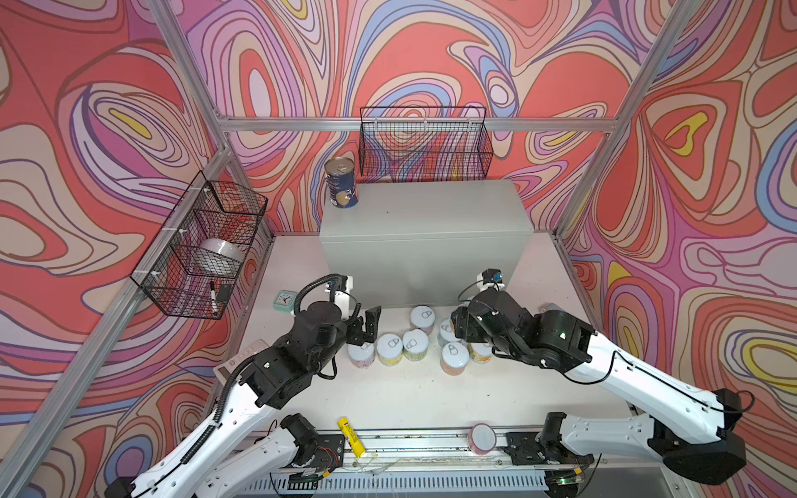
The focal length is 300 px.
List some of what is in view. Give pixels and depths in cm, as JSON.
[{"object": "dark blue tin can", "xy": [340, 171], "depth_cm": 73.4}, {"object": "silver tape roll", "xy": [220, 256], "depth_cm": 71.3}, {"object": "yellow glue tube", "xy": [358, 449], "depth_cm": 73.9}, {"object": "pink tape roll", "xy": [482, 438], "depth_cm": 72.8}]
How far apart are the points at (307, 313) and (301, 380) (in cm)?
10.4
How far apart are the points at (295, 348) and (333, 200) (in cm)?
42.2
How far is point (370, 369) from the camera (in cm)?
88.3
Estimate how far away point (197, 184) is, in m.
0.82
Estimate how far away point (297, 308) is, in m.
0.48
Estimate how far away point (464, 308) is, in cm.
61.4
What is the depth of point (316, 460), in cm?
73.1
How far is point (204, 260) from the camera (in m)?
0.72
